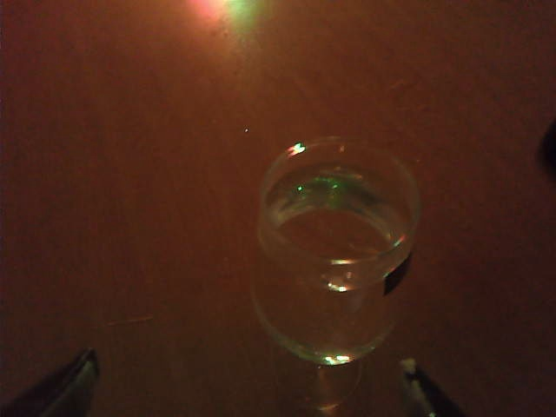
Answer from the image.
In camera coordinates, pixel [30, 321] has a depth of 36cm.
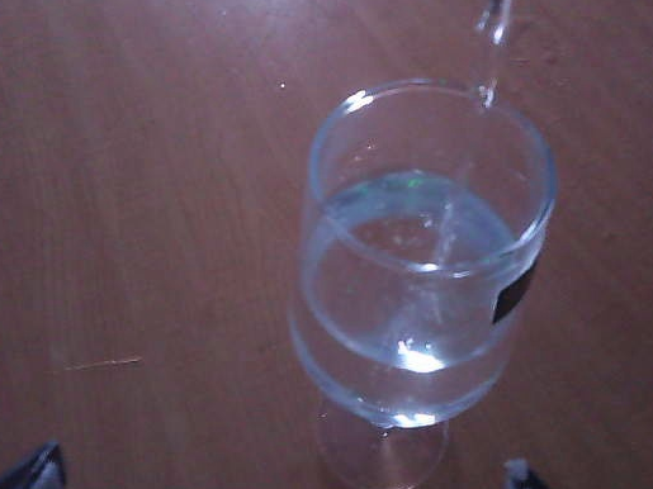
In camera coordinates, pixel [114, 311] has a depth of 37cm.
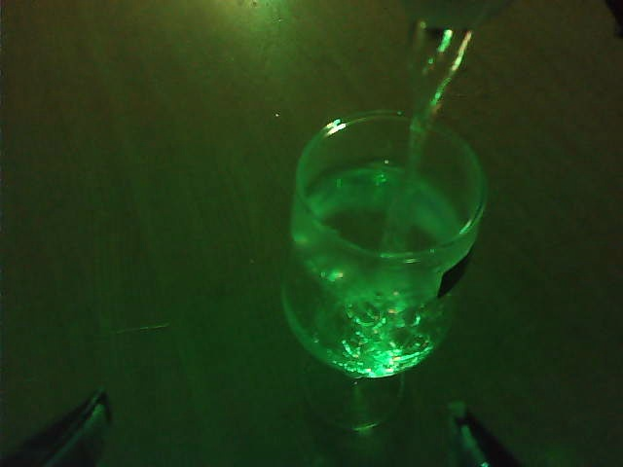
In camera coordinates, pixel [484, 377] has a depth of 32cm.
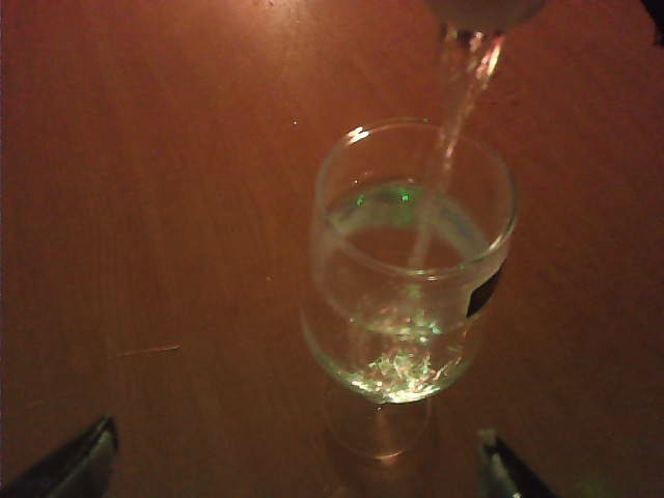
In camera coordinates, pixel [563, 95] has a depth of 48cm.
